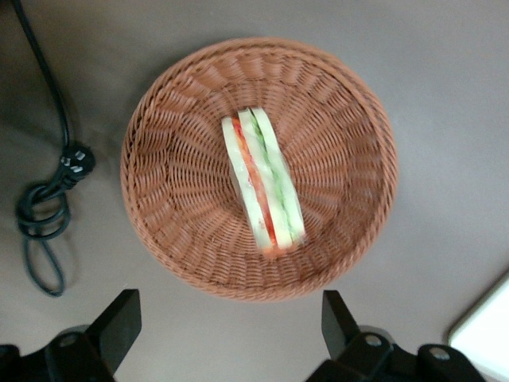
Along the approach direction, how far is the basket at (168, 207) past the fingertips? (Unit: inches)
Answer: 8.3 inches
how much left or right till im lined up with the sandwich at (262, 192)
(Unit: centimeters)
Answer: 1.8 centimeters right
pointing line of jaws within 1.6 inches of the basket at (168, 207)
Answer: no
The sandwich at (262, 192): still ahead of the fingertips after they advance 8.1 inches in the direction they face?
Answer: no
